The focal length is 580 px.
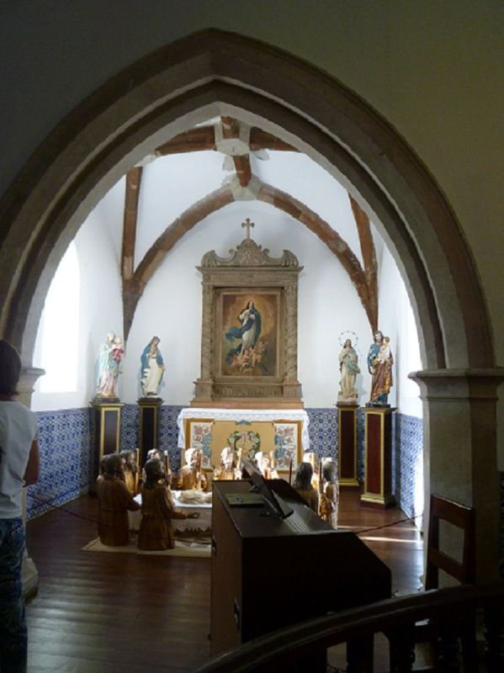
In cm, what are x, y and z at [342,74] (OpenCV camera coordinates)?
(61, -176, 391)

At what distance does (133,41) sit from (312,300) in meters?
7.29

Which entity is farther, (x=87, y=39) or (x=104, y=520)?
(x=104, y=520)

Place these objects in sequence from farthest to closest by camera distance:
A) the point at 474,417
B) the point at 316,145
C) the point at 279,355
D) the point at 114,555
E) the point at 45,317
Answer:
the point at 279,355
the point at 45,317
the point at 114,555
the point at 316,145
the point at 474,417

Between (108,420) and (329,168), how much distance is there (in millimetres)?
6264

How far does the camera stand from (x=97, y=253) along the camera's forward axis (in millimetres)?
9844

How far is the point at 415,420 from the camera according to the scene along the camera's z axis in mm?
7809

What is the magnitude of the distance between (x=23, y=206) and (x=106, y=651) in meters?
2.89

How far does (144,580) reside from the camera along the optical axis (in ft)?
16.2

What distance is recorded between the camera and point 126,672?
322 cm

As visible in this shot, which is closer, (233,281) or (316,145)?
(316,145)

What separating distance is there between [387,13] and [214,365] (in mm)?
7635

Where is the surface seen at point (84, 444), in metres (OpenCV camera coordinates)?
(-2.65, 1.71, 9.26)

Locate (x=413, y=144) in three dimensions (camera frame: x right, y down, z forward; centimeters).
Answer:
(105, -126, 381)

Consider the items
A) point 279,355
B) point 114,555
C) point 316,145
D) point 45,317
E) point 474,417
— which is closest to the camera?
point 474,417

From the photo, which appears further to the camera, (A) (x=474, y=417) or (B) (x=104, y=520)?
(B) (x=104, y=520)

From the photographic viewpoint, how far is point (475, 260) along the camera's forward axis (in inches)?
145

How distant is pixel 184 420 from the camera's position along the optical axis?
392 inches

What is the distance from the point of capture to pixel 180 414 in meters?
10.1

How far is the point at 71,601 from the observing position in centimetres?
432

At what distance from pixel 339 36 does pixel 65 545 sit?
17.3 feet

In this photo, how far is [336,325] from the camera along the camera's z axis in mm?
10836

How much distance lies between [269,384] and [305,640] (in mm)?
9392
